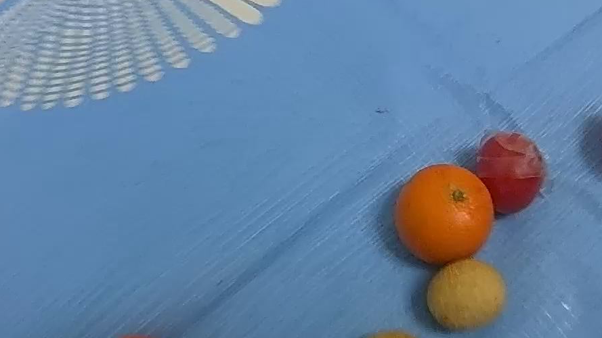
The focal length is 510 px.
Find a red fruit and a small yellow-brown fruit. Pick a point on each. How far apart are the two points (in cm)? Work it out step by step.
Red fruit: at (510, 165), depth ≈ 17.4 cm
Small yellow-brown fruit: at (468, 293), depth ≈ 16.3 cm
Difference in the image plane ≈ 5.0 cm
Depth difference = 17.4 - 16.3 = 1.1 cm
Total distance = √(difference in the image plane² + depth difference²) = √(5.0² + 1.1²) = 5.1 cm
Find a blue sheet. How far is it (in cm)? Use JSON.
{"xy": [288, 19], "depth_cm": 23.5}
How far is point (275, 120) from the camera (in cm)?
21.5
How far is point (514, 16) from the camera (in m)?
0.219
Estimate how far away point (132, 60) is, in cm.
24.1
